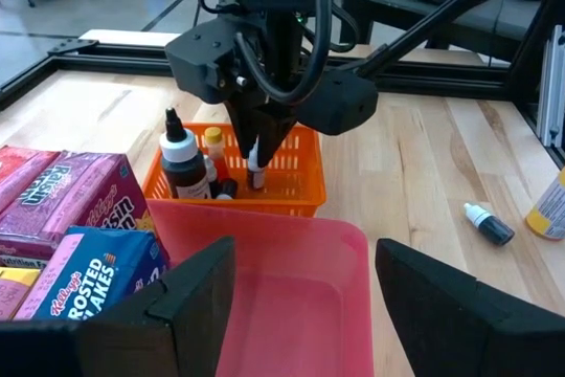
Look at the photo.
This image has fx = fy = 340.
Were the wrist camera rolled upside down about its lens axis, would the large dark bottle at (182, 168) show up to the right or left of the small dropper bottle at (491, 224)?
right
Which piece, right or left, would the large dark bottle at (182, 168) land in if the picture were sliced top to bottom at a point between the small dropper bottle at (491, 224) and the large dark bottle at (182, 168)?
left
